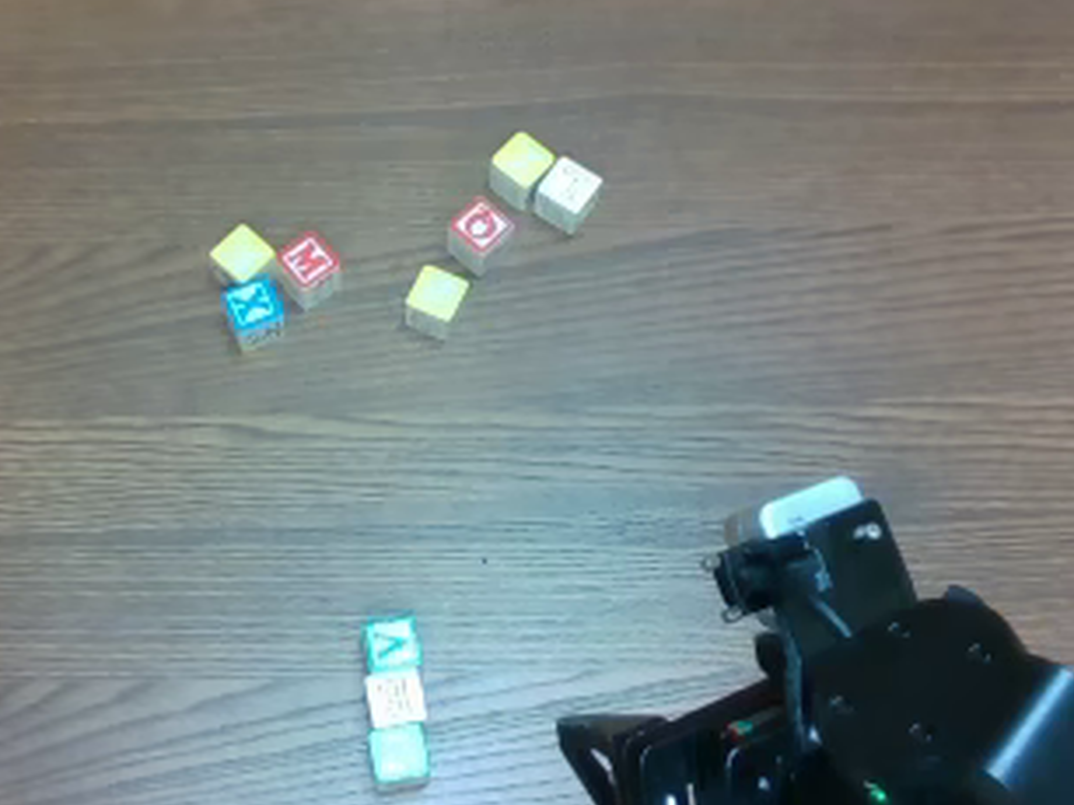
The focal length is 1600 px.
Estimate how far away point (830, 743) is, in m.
0.421
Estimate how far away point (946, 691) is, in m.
0.410
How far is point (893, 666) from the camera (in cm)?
42.6
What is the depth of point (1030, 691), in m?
0.393
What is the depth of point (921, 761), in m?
0.400
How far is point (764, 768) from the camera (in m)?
0.516
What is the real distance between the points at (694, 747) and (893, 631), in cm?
10.6
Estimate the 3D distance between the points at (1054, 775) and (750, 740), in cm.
13.1
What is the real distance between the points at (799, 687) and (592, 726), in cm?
7.5
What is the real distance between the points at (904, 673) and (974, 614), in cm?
2.4
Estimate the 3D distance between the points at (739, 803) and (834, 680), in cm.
9.3
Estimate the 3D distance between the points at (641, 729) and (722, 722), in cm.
2.6
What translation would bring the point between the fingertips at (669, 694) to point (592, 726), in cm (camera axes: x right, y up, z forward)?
-3.8, -0.4, -5.1
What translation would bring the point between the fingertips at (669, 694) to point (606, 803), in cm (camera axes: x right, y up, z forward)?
-3.3, -3.2, -4.7
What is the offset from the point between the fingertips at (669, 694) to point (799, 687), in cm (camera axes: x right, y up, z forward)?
2.5, 1.5, -8.6
